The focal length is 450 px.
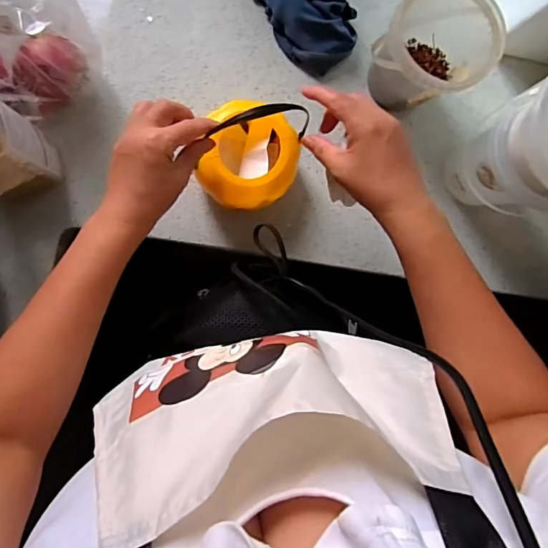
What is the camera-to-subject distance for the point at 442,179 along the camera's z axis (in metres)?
0.612

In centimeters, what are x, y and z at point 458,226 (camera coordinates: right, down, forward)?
(24.7, -6.8, 62.3)

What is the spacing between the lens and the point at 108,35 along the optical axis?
1.704ft

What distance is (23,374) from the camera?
0.329m

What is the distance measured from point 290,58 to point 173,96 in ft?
0.529

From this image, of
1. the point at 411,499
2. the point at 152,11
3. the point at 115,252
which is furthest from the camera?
the point at 152,11

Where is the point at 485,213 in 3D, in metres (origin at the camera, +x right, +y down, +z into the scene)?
(0.281, -0.085, 0.620)

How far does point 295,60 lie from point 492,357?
41.5cm

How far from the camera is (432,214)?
379mm

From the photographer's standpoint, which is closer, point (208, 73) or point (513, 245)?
point (208, 73)

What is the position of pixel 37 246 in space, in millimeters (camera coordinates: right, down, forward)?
(-291, -35, 529)

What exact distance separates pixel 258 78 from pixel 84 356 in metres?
0.402

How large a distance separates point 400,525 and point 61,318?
0.883 feet

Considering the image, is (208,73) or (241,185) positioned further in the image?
(208,73)

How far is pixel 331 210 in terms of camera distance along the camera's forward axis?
0.588 m

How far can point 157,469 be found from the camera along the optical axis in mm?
244

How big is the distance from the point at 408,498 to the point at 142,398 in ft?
0.560

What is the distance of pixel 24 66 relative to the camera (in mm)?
422

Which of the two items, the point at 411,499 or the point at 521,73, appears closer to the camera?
the point at 411,499

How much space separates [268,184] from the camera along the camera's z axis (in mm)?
494

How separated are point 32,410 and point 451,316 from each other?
337 millimetres

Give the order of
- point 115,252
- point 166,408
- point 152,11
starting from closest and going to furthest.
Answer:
1. point 166,408
2. point 115,252
3. point 152,11

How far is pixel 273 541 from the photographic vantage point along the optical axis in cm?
23.5
